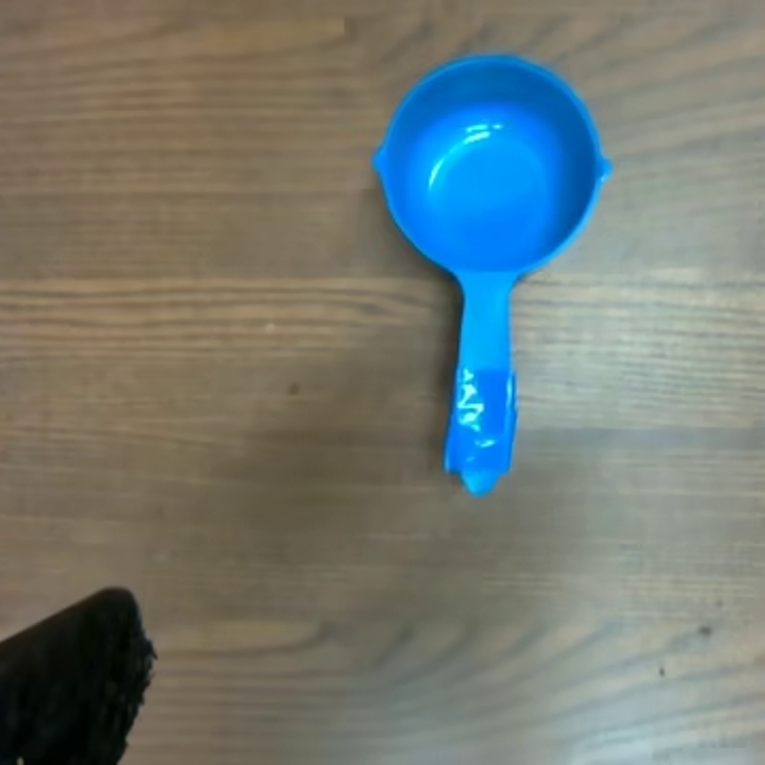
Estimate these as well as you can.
- I want to know the distance between the gripper fingertips and the scoop at <494, 173>.
A: 42.0 cm B: 25.5 cm
- B: 25.5 cm
